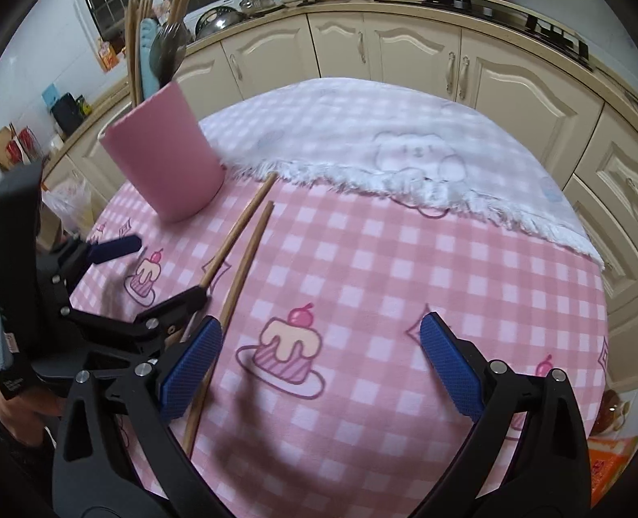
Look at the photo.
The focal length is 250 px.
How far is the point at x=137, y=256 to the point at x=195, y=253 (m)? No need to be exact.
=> Approx. 0.08 m
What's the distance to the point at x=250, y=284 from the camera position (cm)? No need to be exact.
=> Approx. 16 cm
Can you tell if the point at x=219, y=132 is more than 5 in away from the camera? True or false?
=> True
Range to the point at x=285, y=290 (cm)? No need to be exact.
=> Approx. 15 cm
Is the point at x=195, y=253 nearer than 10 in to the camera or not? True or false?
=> True
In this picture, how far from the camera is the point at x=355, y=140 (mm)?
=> Approx. 203 mm
